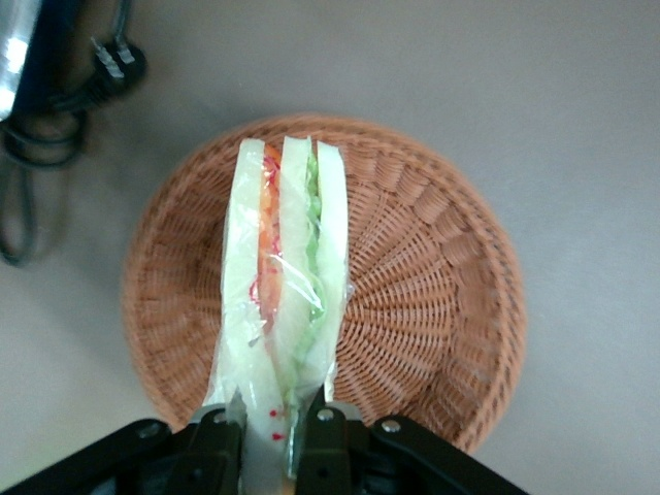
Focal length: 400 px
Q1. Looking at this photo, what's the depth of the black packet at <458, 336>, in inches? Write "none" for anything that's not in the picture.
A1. none

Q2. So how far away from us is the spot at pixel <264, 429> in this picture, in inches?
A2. Approx. 4.6 in

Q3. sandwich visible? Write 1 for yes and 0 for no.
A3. 1

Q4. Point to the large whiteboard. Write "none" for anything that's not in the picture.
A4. none

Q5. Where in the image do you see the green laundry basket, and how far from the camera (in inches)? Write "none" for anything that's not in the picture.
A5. none

